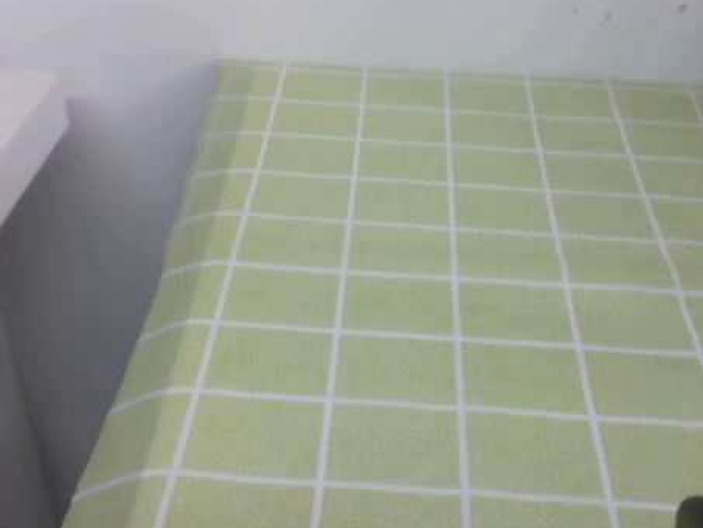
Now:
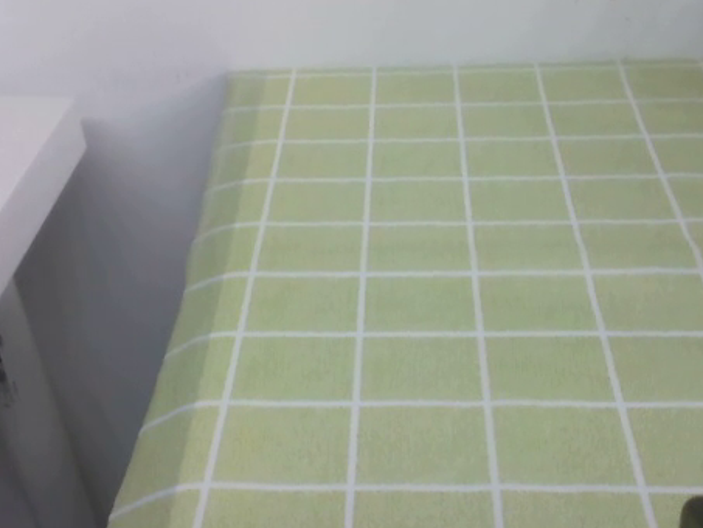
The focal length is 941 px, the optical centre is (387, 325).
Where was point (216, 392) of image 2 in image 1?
[189, 379]
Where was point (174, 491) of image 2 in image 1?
[140, 476]
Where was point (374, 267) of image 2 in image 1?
[355, 266]
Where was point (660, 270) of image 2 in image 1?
[638, 289]
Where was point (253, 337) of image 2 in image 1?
[229, 327]
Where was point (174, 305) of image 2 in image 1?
[146, 291]
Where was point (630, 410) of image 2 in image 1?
[602, 424]
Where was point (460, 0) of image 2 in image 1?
[455, 8]
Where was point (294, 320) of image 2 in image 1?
[271, 313]
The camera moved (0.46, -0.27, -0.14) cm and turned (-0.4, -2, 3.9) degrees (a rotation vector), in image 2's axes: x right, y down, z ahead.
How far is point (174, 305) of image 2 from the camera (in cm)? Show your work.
In image 1: (146, 291)
Lens distortion: small
Without the rotation = (146, 291) rotated by (0.4, 2, -3.9) degrees = (179, 300)
Disparity in x = 179 - 174 = 5 px, too small to triangulate
Depth: about 70.6 cm
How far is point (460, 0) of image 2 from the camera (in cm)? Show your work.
In image 1: (455, 8)
Lens distortion: small
Without the rotation = (455, 8) rotated by (0.4, 2, -3.9) degrees = (466, -5)
Disparity in x = 466 - 460 = 6 px, too small to triangulate
Depth: about 57.0 cm
